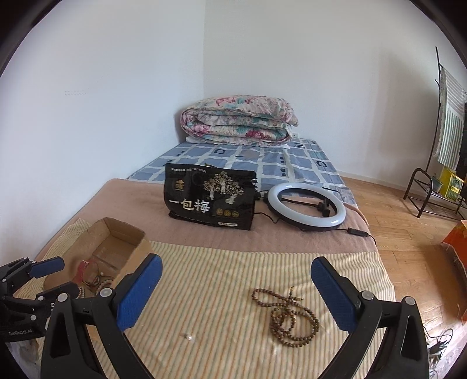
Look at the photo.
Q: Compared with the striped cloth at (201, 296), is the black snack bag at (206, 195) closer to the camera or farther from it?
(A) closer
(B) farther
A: B
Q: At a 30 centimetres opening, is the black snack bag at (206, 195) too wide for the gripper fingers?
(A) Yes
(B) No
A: B
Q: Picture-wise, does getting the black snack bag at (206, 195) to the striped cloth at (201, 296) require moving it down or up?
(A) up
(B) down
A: B
